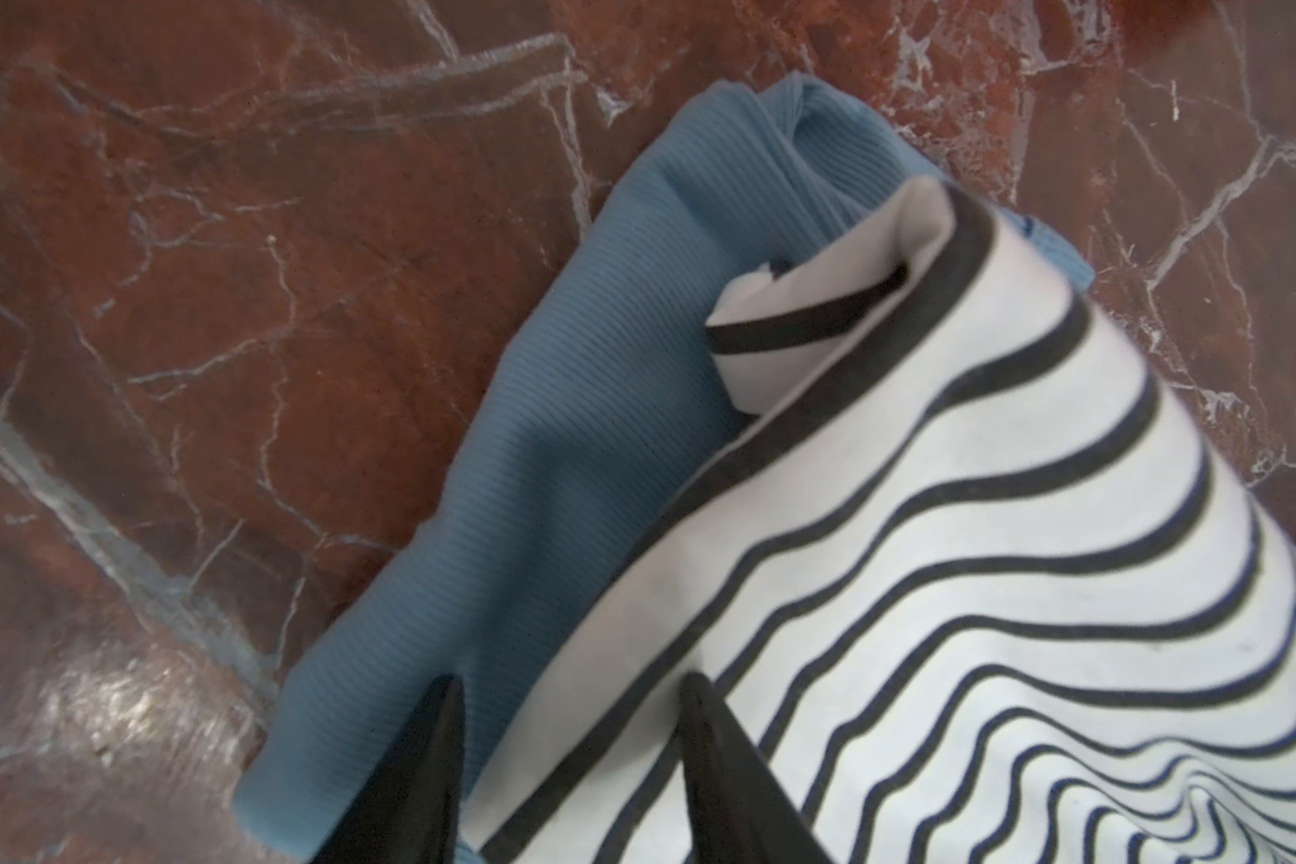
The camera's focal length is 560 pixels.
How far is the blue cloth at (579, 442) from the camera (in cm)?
10.7
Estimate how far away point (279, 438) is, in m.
0.108
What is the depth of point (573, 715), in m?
0.089
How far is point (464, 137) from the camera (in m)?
0.116
